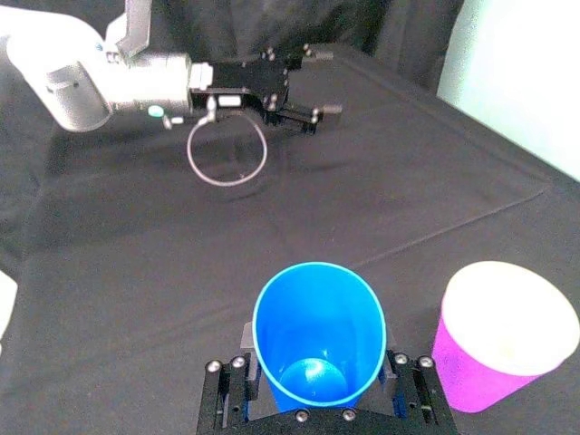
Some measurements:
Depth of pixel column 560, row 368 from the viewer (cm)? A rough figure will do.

Approximately 26 cm.

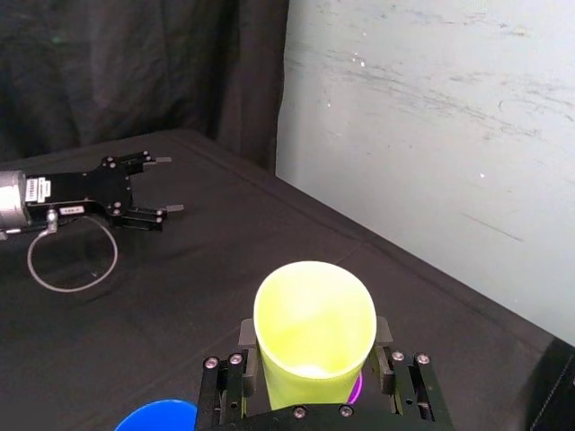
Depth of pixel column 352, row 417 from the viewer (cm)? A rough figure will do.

Approximately 12 cm.

